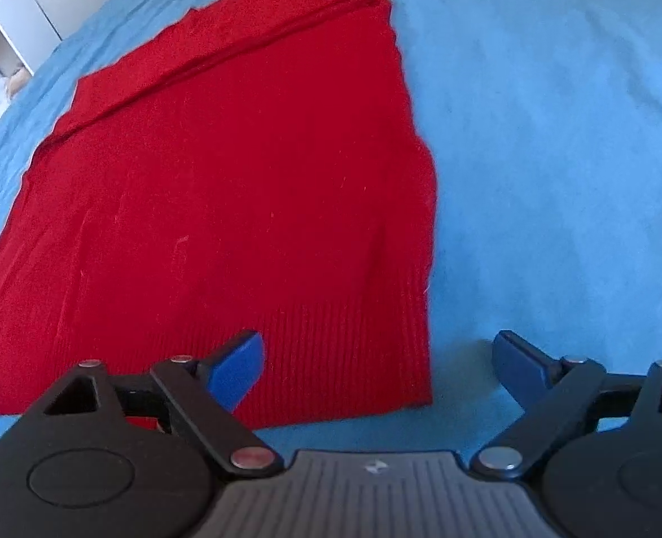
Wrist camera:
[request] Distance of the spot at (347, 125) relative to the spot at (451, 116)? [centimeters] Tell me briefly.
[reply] A string stretched from the spot at (451, 116) to the spot at (347, 125) would measure 6.6 cm.
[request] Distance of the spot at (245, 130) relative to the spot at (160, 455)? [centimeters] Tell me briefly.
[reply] A string stretched from the spot at (160, 455) to the spot at (245, 130) would measure 27.1 cm.
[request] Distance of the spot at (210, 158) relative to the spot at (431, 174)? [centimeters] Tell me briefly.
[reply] A string stretched from the spot at (431, 174) to the spot at (210, 158) would measure 16.3 cm.
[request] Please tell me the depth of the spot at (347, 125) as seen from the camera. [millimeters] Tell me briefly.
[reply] The depth of the spot at (347, 125) is 258 mm.
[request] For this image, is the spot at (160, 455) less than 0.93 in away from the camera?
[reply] No.
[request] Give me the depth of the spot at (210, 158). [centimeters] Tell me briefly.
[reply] The depth of the spot at (210, 158) is 28.9 cm.
